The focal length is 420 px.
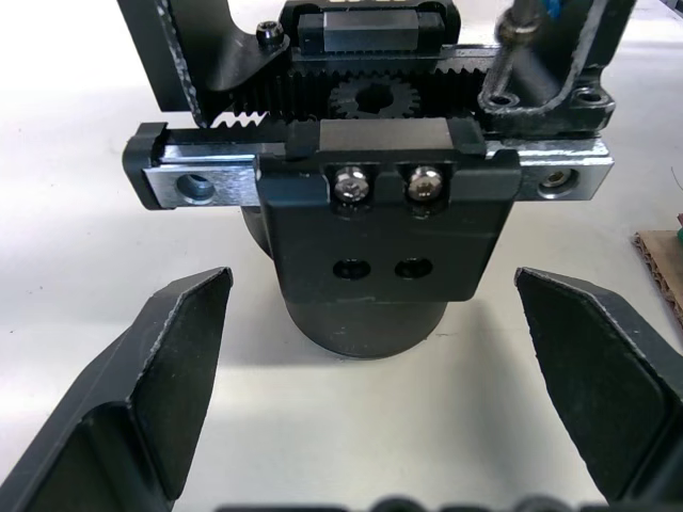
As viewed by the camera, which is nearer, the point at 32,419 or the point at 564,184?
the point at 564,184

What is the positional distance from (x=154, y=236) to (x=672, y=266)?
152mm

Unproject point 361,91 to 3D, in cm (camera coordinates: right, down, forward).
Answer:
(0.4, -2.9, 7.4)

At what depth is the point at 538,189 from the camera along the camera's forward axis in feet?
0.22

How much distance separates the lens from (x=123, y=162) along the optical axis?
6.2 cm

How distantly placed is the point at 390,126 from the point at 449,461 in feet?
0.24

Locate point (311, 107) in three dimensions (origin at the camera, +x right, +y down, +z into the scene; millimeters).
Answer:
(-6, -28, 80)

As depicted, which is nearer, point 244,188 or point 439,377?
point 244,188

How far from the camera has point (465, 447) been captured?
0.09m

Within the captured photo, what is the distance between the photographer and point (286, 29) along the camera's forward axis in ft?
0.26

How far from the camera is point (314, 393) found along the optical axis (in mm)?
101

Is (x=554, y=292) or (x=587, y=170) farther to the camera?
(x=554, y=292)

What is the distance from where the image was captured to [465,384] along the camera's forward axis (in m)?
0.10

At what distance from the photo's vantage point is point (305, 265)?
0.208 feet

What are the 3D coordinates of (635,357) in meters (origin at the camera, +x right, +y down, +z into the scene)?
(0.044, 0.015, 0.062)

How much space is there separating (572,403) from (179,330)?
0.07 meters

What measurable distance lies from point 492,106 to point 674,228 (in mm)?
107

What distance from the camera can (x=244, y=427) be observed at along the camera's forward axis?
0.10m

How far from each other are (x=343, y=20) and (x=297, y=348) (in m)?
0.07

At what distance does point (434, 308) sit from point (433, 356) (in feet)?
0.06

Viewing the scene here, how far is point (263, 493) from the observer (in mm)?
88
